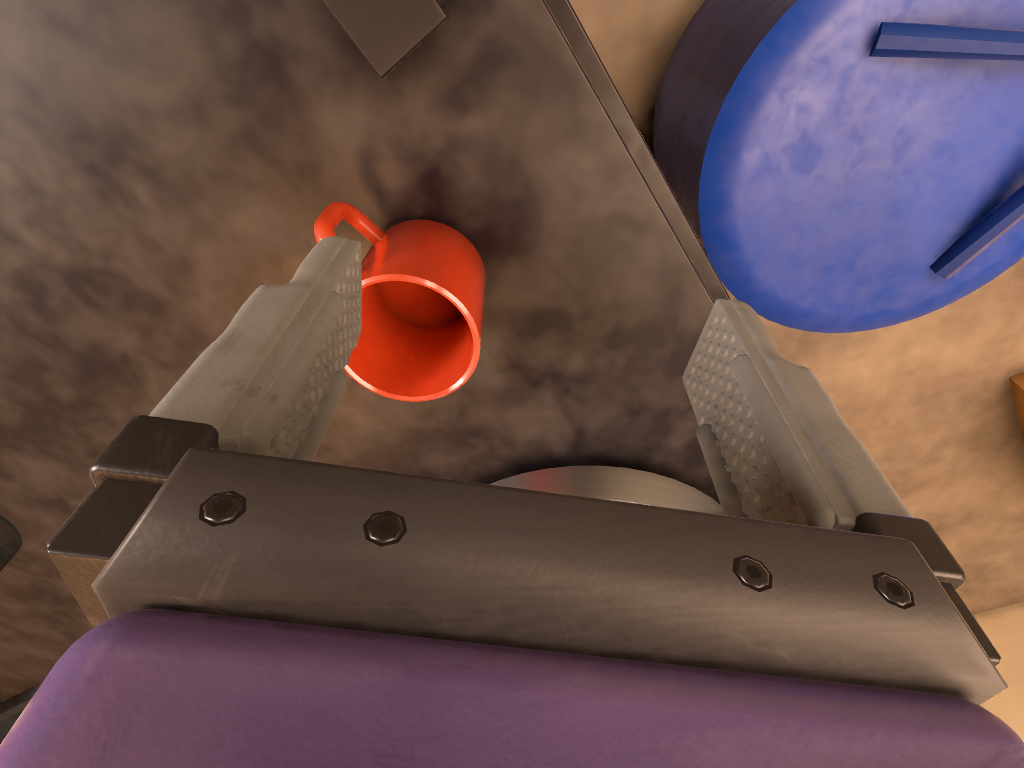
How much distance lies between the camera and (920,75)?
0.66m

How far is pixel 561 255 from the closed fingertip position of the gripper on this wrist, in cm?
24.4

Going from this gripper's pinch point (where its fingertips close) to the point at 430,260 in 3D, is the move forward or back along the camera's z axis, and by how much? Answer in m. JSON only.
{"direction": "forward", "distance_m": 0.166}

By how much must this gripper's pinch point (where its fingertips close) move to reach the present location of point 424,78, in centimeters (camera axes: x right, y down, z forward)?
(-5.7, -15.9, 16.6)

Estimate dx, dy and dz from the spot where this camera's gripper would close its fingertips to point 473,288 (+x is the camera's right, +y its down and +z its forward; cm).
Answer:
(-3.0, -3.9, 18.4)

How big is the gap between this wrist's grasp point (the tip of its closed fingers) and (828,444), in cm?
8.0

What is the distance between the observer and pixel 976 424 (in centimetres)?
148.3

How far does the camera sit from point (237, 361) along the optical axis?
9.4cm

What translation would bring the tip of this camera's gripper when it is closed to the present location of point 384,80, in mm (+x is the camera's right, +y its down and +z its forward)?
(-81, -159, 167)

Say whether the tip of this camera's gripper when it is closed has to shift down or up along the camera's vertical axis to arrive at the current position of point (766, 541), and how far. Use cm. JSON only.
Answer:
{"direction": "down", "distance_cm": 3.9}

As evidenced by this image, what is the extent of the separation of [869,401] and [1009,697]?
4.332ft

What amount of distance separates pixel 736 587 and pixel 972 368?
68.27 inches

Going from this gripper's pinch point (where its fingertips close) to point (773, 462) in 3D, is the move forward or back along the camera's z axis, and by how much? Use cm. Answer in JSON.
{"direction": "back", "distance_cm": 4.4}

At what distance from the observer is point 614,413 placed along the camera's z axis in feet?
1.54

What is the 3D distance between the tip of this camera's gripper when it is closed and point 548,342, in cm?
27.7

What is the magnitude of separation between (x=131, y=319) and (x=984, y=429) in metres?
1.93

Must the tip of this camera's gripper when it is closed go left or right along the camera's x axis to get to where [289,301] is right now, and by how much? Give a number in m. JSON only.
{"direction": "left", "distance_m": 0.051}

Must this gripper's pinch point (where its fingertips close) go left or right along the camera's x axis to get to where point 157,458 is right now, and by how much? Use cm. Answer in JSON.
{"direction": "left", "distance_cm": 5.4}

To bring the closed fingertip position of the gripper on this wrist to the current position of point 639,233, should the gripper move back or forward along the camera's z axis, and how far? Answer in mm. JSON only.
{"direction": "forward", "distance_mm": 220}

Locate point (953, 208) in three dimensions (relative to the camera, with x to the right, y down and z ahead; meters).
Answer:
(0.611, -0.243, 0.753)
